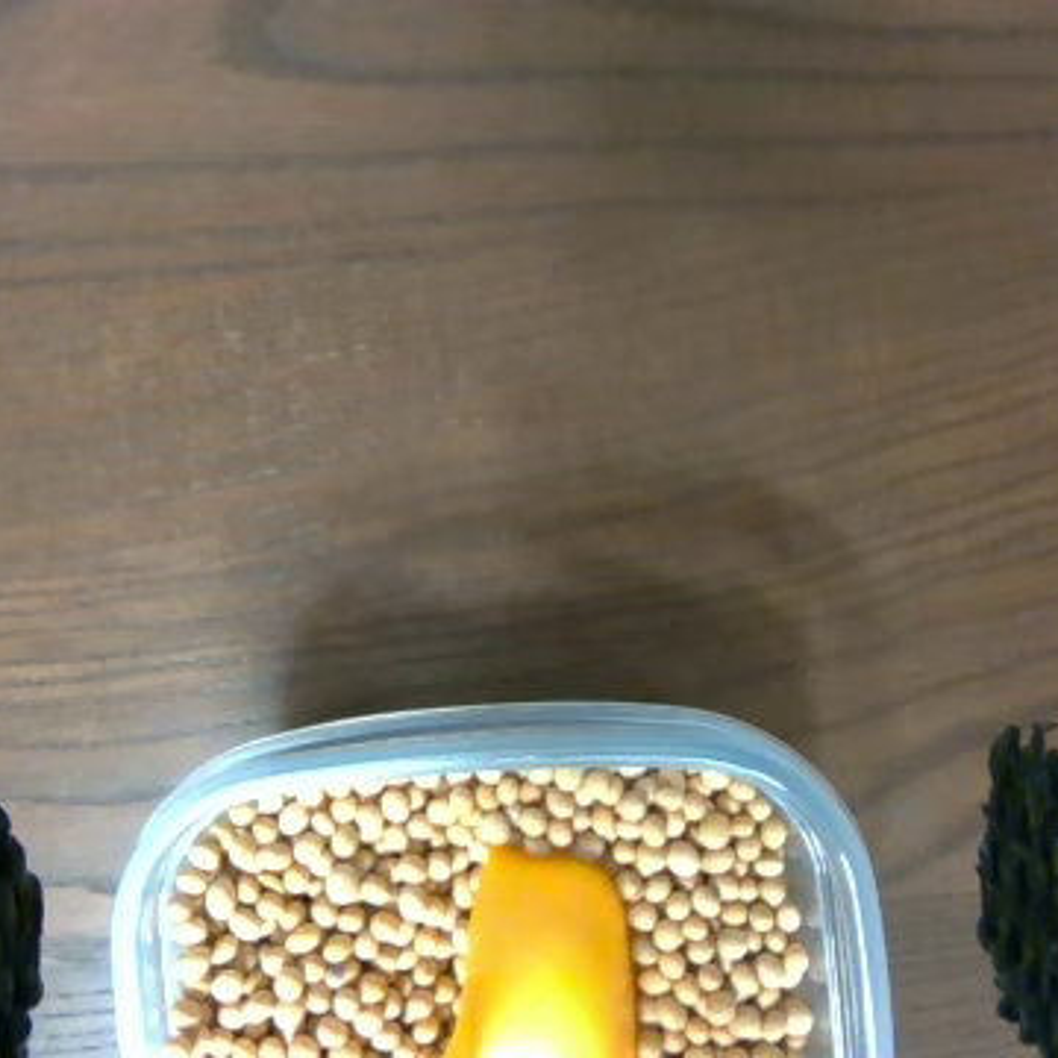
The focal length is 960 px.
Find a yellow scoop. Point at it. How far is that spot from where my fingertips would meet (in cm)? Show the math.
Where the fingertips would meet: pixel (471, 874), depth ≈ 9.5 cm
Yellow scoop: pixel (551, 1009), depth ≈ 18.5 cm
Ahead = object depth − fingertip depth = 18.5 − 9.5 = 9.0 cm
Right of the fingertips ≈ 1.5 cm
Down from the fingertips ≈ 6.0 cm
Total distance = √(ahead² + right² + down²) = √(9.0² + 1.5² + 6.0²) = 10.9 cm
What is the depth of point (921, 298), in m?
0.258
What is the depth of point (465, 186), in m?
0.264
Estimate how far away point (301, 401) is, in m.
0.269
